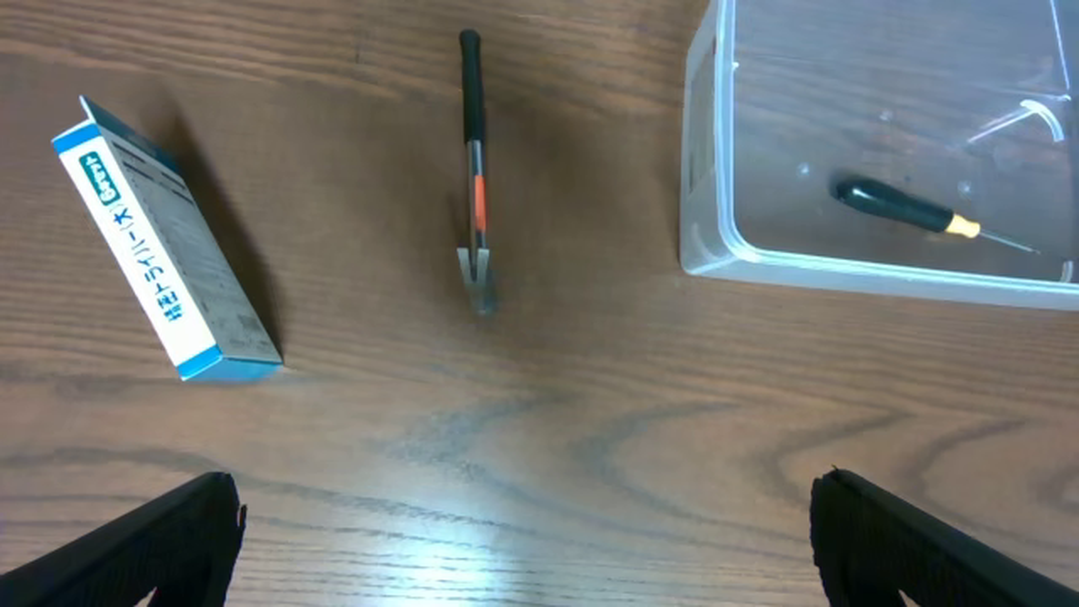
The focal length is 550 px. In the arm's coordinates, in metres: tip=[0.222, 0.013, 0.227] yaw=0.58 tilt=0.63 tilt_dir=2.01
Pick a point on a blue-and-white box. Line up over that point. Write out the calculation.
Blue-and-white box: at (125, 176)
Where the gripper would land: (502, 427)
Error right in the image ≈ -0.182 m
Error up in the image ≈ 0.119 m
Image right, in the arm's axes = (cos(yaw), sin(yaw)) = (cos(0.58), sin(0.58)) = (0.836, 0.548)
Image up, in the arm's axes = (-sin(yaw), cos(yaw)) = (-0.548, 0.836)
Move = error right · image right + error up · image up = -0.182 · (0.836, 0.548) + 0.119 · (-0.548, 0.836) = (-0.217, 0.000) m
New position = tip + move = (0.222, 0.013) + (-0.217, 0.000) = (0.005, 0.013) m
Distance to move = √((-0.217)² + 0.000²) = 0.217 m
Lined up already (within 0.02 m)? 0.217 ≥ 0.02, so no
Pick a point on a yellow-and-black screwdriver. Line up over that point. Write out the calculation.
Yellow-and-black screwdriver: at (867, 194)
Where the gripper would land: (502, 427)
Error right in the image ≈ 0.238 m
Error up in the image ≈ 0.151 m
Image right, in the arm's axes = (cos(yaw), sin(yaw)) = (cos(0.58), sin(0.58)) = (0.836, 0.548)
Image up, in the arm's axes = (-sin(yaw), cos(yaw)) = (-0.548, 0.836)
Move = error right · image right + error up · image up = 0.238 · (0.836, 0.548) + 0.151 · (-0.548, 0.836) = (0.116, 0.257) m
New position = tip + move = (0.222, 0.013) + (0.116, 0.257) = (0.338, 0.270) m
Distance to move = √(0.116² + 0.257²) = 0.282 m
Lined up already (within 0.02 m)? 0.282 ≥ 0.02, so no
